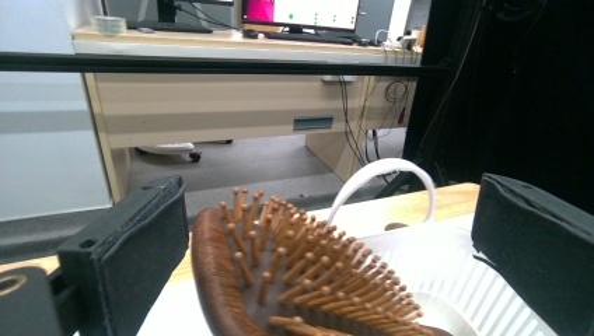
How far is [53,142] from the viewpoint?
107.6 cm

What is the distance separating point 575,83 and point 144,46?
4.833 feet

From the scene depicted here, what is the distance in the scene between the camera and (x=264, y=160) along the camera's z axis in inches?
74.86

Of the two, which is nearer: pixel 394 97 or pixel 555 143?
pixel 555 143

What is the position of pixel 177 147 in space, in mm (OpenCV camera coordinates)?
(-698, -119, 1759)

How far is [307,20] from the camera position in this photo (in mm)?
1549

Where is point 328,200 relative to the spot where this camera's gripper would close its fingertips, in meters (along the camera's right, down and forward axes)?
(0.149, 0.160, 1.443)

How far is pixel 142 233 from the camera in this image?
2.70 inches

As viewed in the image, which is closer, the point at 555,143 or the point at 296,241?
the point at 296,241

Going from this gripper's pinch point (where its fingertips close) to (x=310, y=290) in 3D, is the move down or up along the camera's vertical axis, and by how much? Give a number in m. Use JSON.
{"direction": "down", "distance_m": 0.035}

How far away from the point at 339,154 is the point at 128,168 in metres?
1.158

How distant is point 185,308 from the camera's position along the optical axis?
262 millimetres

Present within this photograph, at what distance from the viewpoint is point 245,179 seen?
166.6 cm

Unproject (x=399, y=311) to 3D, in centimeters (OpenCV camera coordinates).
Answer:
(4.1, 5.8, 12.1)

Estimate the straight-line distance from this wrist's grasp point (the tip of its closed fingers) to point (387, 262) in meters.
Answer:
0.141

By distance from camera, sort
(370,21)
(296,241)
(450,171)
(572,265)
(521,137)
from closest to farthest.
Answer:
(572,265)
(296,241)
(521,137)
(450,171)
(370,21)

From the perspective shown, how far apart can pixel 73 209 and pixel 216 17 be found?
4.069 feet

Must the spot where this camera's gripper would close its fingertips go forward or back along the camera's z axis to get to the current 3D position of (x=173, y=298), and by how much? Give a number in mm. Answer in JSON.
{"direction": "forward", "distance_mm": 155}

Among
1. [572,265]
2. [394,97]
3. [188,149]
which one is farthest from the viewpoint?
[188,149]

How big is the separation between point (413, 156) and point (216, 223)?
1.460 metres

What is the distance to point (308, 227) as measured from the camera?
4.33 inches

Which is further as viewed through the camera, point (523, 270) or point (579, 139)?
point (579, 139)

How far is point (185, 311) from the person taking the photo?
26.0cm

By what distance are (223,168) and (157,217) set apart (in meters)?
1.730

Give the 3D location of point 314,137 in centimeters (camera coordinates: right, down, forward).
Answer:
(11.2, -20.1, 202.1)

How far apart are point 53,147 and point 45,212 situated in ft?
0.939

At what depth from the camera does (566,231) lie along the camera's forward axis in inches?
2.61
